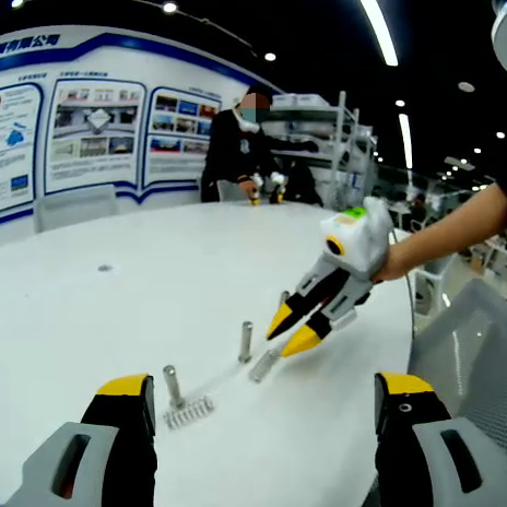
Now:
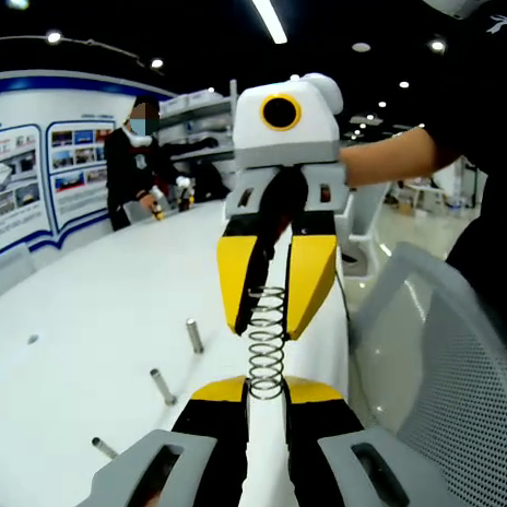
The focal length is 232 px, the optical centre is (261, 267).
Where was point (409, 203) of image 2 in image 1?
[481, 259]
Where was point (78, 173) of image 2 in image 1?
[175, 140]
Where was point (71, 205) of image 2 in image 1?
[162, 168]
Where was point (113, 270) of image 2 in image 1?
[202, 233]
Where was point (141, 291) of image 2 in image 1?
[230, 258]
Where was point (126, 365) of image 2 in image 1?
[206, 314]
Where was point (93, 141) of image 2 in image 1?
[196, 114]
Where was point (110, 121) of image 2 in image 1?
[217, 101]
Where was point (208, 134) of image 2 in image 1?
[309, 138]
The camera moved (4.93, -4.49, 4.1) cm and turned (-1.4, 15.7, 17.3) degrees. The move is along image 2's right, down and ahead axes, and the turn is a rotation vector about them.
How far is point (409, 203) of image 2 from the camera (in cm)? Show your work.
Same point in image 1: (481, 259)
Lens distortion: too large to triangulate
Depth ≈ 423.3 cm
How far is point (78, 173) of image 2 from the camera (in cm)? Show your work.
Same point in image 1: (175, 140)
Lens distortion: too large to triangulate
Depth ≈ 167.6 cm
